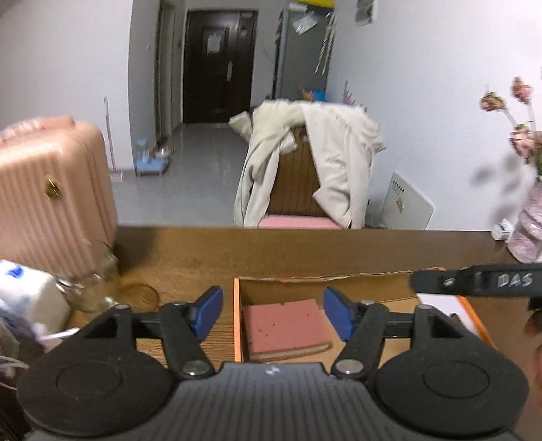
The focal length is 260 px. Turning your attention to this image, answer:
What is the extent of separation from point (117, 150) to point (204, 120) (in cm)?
228.5

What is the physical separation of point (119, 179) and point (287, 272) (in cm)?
252.9

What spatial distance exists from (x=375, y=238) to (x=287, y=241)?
20.0 centimetres

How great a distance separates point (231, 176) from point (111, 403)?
2.60 m

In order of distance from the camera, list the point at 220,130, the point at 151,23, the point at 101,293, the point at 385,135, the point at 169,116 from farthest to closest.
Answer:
the point at 220,130
the point at 169,116
the point at 151,23
the point at 385,135
the point at 101,293

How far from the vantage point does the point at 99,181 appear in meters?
0.34

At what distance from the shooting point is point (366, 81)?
1.70m

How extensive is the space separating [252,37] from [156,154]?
2652 millimetres

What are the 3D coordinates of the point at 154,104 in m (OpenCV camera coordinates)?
(-1.450, -1.454, 2.813)

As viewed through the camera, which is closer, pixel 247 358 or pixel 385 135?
pixel 247 358

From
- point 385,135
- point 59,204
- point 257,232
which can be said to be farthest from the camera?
point 385,135

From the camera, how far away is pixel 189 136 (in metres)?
3.67

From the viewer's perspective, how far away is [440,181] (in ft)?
3.34

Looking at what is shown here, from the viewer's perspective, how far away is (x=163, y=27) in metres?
2.58

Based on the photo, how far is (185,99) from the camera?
4.00 meters

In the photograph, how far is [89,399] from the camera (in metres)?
0.04

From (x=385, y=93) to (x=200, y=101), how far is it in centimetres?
346.9

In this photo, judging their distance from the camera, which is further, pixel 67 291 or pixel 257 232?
pixel 257 232

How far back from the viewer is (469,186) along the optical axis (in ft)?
2.73

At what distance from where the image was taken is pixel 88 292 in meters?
0.29

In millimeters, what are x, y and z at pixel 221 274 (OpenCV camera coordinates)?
(-81, 88, 416)

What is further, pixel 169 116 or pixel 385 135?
pixel 169 116

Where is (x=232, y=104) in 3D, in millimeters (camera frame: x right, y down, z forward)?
(-653, -1975, 4153)
